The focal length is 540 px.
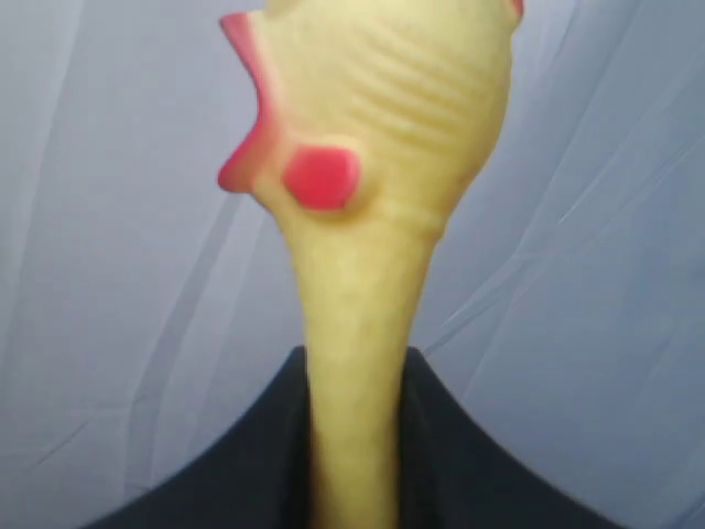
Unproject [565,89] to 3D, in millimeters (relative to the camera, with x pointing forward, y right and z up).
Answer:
(452, 177, 124)

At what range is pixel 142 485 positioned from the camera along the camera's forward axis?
49.8 centimetres

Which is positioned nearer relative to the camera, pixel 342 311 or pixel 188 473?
pixel 188 473

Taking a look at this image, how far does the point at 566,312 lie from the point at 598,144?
18.1 centimetres

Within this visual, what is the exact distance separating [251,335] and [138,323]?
9.0 cm

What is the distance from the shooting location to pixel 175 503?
0.205 ft

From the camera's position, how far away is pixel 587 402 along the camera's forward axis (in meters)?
0.650

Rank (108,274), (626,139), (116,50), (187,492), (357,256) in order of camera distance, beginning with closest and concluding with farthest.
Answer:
(187,492)
(357,256)
(116,50)
(108,274)
(626,139)

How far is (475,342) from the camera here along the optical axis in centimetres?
54.8

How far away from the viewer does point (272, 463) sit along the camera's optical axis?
0.239ft

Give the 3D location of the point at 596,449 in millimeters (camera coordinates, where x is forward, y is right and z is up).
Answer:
(699, 313, -266)

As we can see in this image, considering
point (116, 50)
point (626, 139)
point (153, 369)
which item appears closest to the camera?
point (116, 50)

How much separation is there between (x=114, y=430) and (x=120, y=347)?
85mm

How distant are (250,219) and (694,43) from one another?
0.409m

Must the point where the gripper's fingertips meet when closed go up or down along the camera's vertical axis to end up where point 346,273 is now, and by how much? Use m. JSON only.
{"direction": "up", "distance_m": 0.026}

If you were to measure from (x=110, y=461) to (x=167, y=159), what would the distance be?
10.99 inches

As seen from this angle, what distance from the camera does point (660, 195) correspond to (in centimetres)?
53.8

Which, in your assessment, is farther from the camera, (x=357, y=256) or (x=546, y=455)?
(x=546, y=455)

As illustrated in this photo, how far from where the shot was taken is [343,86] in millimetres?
85

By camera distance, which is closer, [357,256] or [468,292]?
[357,256]

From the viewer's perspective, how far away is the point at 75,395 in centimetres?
43.9

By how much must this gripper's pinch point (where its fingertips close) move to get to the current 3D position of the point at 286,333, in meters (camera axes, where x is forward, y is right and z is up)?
(0.351, -0.058, -0.049)

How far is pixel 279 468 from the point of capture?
0.072 m

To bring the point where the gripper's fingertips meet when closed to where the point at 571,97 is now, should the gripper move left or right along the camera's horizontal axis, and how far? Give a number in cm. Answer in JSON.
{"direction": "right", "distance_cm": 18.2}

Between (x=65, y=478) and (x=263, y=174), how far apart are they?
0.493 meters

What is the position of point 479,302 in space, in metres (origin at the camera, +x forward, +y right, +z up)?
(0.526, 0.124, -0.060)

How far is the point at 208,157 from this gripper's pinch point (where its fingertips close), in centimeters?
29.8
